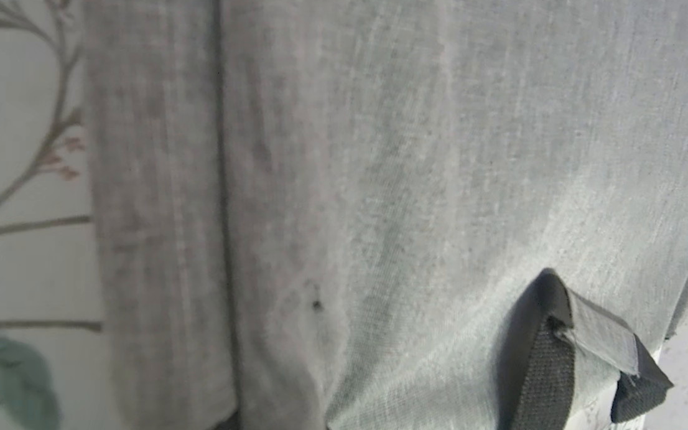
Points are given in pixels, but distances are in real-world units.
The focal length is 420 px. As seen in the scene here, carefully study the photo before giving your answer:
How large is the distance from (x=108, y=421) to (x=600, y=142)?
17.0 cm

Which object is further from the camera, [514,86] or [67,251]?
[514,86]

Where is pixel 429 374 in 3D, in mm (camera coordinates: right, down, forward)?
(22, 39, 113)

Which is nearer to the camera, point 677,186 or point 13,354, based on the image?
point 13,354

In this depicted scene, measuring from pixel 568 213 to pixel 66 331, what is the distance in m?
0.150

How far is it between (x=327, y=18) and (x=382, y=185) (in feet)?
0.103

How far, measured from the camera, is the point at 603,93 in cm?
15.2

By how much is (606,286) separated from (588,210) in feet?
0.174

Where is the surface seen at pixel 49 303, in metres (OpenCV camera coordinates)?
(-0.055, 0.015, 0.072)

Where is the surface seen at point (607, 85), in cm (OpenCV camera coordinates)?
(8.9, -4.2, 15.3)

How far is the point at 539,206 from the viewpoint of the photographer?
5.28 inches

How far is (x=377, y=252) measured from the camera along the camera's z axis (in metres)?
0.089

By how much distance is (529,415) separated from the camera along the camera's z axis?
0.509 feet

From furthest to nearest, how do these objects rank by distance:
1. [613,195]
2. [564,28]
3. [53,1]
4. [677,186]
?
[677,186], [613,195], [564,28], [53,1]

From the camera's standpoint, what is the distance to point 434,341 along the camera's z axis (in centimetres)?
11.0

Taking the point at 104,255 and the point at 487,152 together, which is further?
the point at 487,152

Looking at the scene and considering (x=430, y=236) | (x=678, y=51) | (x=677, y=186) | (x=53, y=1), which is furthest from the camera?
(x=677, y=186)

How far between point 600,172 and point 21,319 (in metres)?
0.179

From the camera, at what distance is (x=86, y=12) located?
6.5 centimetres

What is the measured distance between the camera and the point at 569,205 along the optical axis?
0.490ft

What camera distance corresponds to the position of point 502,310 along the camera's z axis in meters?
0.132

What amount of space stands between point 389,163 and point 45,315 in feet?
0.232

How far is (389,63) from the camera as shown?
0.082m
